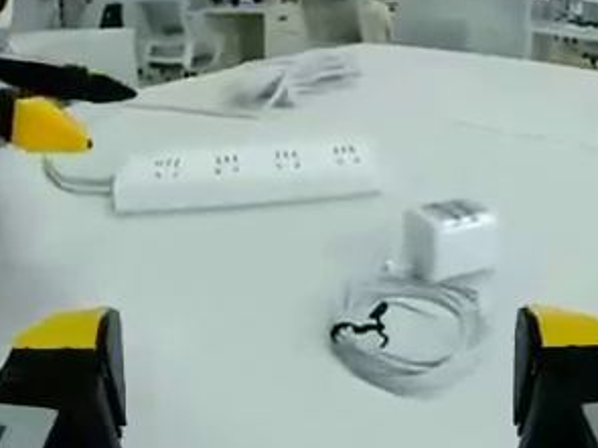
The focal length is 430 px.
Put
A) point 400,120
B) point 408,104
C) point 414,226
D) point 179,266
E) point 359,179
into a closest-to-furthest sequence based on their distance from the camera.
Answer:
point 414,226 → point 179,266 → point 359,179 → point 400,120 → point 408,104

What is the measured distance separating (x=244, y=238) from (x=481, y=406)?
0.594ft

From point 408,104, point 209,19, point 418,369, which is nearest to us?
point 418,369

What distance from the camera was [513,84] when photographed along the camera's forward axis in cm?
66.2

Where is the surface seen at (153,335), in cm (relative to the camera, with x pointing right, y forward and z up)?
(-7.3, 20.4, -5.9)

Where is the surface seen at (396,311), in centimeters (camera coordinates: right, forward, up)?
(4.8, 21.1, -4.5)

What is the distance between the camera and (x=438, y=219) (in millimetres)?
217

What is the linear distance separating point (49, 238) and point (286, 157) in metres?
0.194

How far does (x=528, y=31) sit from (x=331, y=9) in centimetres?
129.0

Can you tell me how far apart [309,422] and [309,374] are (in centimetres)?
2.7

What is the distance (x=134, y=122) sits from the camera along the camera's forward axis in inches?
20.57

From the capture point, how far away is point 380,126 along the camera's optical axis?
479 millimetres

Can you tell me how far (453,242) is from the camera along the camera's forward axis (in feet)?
0.700

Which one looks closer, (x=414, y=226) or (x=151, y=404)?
(x=151, y=404)

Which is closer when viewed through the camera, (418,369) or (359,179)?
(418,369)

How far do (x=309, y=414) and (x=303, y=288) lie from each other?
8.4 cm

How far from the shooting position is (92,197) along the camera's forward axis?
33.6cm

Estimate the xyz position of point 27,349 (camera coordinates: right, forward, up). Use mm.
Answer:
(-64, 85, -34)

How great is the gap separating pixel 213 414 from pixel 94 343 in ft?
0.294

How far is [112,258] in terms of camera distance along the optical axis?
0.261 meters

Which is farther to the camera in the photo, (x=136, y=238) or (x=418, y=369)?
(x=136, y=238)

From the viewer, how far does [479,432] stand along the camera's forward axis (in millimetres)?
147

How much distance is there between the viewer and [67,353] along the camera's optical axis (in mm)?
87
